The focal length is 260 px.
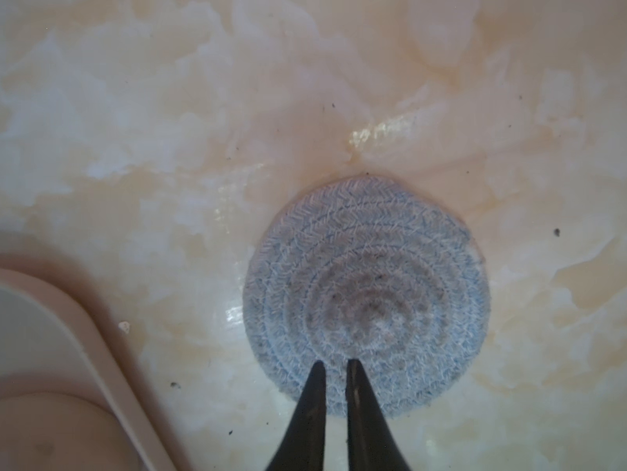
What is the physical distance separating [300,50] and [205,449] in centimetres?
18.1

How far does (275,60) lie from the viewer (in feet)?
0.29

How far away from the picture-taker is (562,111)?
8.8cm

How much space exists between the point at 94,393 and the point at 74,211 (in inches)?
3.12

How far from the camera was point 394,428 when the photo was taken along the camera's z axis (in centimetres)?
13.9

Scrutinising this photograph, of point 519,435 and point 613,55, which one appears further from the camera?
point 519,435

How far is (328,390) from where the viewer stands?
126 mm

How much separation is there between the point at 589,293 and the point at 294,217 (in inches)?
5.40

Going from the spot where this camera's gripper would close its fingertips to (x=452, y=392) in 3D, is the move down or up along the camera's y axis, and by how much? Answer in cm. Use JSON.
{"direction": "down", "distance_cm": 2.7}

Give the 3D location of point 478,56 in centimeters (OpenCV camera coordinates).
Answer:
(5.7, -5.8, 8.4)

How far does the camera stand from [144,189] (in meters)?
0.10

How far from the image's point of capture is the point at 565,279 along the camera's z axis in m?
0.11

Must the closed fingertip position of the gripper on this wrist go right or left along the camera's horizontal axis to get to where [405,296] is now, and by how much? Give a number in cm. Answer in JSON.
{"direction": "right", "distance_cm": 3.2}

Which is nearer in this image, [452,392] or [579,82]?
[579,82]

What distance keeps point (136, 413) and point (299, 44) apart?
0.16 metres

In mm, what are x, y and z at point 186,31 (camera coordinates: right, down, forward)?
(-41, -62, 87)

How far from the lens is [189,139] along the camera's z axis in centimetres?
9.8

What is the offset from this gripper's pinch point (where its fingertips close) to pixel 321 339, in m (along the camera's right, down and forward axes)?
(-0.003, -0.004, 0.022)

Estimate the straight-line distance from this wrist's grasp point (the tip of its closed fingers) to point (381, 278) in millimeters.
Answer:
38

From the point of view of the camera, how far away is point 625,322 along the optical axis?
11.4cm

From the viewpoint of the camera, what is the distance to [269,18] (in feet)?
0.28

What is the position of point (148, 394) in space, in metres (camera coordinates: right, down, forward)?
(-0.078, 0.071, 0.136)

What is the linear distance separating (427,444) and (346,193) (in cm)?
13.7

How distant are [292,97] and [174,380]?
0.13 metres
